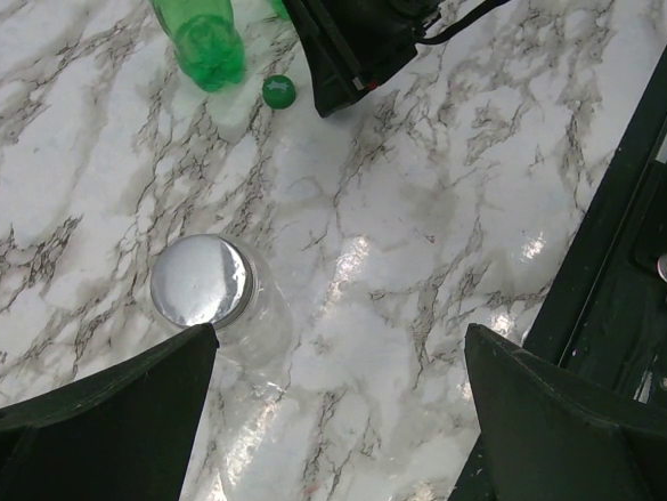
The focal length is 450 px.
**Question:** Ignoring the half of the frame that the green bottle at (209, 45) is in, which half remains to look at, left or right?
[A] right
[B] left
**Answer:** A

**Question:** After a horizontal flip of this photo, the green bottle at (209, 45) would be on which side of the gripper: right or left?
[A] left
[B] right
**Answer:** B

